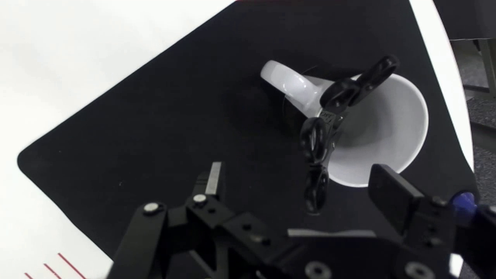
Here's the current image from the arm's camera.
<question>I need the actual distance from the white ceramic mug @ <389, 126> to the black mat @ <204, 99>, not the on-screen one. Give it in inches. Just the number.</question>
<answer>7</answer>
